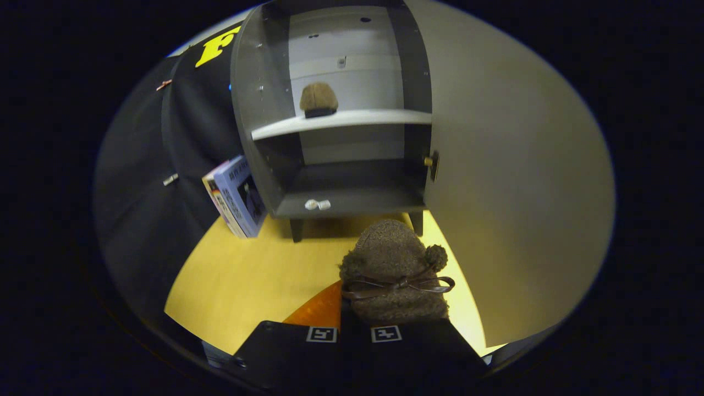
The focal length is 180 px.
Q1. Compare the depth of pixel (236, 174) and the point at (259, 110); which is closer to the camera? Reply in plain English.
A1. The point at (259, 110), by the look of it.

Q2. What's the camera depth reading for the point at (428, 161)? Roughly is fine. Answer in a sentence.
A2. I'd estimate 32 cm.

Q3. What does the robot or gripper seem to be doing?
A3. It seems to be handling a brown fuzzy item in front of an open cabinet, perhaps to put it inside.

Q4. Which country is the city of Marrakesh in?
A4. Marrakesh is in Morocco.

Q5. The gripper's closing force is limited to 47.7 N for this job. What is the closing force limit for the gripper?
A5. The closing force limit is 47.7 N.

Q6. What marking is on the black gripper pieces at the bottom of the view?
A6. Black and white square markers

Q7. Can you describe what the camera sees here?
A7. A small grey cabinet with a white shelf stands open on a yellowish wooden surface, with a brown fuzzy item on the shelf and small white items below it. A brown plush-looking item with a ribbon bow is near the gripper, and some books or boxes stand to the left. Dark fabric hangs behind them on the left.

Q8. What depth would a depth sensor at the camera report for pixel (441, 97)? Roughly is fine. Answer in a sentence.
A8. I'd say 22 cm.

